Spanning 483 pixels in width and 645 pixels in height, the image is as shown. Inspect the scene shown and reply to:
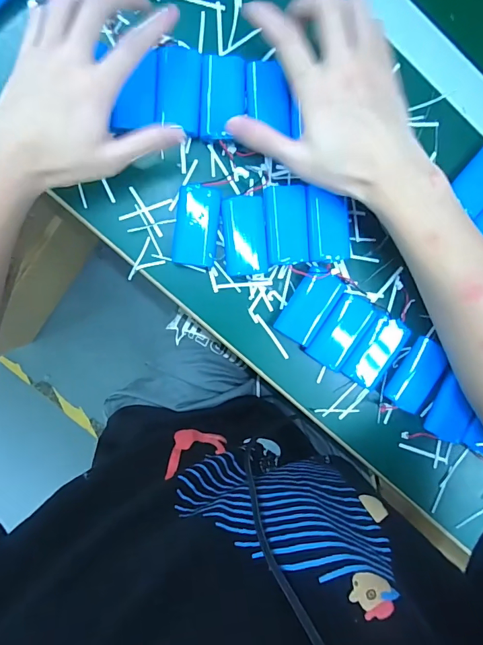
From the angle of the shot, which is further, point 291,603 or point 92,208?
point 92,208

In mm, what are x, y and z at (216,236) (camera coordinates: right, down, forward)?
(-22, -76, 375)

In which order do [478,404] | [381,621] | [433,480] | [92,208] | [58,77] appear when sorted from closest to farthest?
1. [381,621]
2. [58,77]
3. [478,404]
4. [92,208]
5. [433,480]

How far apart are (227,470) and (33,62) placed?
0.380 meters

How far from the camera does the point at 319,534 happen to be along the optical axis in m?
0.288

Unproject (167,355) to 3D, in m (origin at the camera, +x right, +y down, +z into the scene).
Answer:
(-0.100, 0.045, 0.568)

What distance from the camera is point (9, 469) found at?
1005 millimetres

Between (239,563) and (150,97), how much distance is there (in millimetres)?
360

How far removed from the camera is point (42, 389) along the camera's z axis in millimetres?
1072

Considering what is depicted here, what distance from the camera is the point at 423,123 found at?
1.269 feet

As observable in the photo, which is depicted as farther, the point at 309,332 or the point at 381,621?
the point at 309,332

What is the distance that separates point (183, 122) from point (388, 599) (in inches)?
14.61

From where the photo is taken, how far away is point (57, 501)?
0.345m

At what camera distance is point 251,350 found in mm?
397

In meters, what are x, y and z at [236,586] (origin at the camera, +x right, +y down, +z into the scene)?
(-0.003, 0.153, 0.243)

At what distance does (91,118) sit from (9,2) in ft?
0.467

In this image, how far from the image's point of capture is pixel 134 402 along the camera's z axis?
0.589m

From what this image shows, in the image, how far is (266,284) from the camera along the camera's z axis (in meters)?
0.388

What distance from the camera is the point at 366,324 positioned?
1.253ft

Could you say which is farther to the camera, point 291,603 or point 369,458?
point 369,458

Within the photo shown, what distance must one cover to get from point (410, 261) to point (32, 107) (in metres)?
0.305

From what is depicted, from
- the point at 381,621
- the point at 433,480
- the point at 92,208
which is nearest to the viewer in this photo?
the point at 381,621

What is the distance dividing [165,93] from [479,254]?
0.283 metres
